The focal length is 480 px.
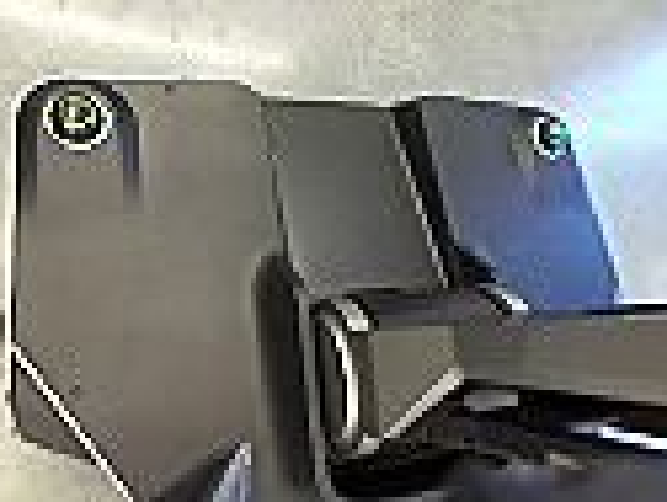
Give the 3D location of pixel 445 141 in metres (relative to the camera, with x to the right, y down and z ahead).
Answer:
(0.131, -0.129, 0.576)

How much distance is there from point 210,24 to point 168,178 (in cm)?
49.6

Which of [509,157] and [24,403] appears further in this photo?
[509,157]

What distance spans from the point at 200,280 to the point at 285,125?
22.5 centimetres

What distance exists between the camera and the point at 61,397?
359mm

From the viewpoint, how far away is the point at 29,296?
374 mm

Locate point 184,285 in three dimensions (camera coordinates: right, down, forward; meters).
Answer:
(-0.129, 0.030, 0.413)

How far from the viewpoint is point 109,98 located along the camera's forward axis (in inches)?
17.08

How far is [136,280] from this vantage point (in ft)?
1.325

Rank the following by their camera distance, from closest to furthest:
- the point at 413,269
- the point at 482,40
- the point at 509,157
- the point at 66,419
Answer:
the point at 66,419 < the point at 413,269 < the point at 509,157 < the point at 482,40

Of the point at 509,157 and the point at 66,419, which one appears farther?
the point at 509,157

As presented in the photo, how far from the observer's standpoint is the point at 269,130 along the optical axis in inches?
21.31

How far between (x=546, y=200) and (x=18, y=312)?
0.572m

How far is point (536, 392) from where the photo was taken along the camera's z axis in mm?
309

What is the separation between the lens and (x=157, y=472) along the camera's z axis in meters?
0.364

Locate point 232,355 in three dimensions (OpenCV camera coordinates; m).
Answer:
(-0.086, 0.088, 0.406)

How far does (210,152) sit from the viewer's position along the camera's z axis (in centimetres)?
45.9

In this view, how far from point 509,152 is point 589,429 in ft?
1.343

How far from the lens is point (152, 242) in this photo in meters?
0.417

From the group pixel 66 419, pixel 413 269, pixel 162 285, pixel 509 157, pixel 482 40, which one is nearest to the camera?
pixel 66 419

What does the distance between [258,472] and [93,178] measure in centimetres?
28.5

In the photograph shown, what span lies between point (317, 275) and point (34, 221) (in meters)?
0.256
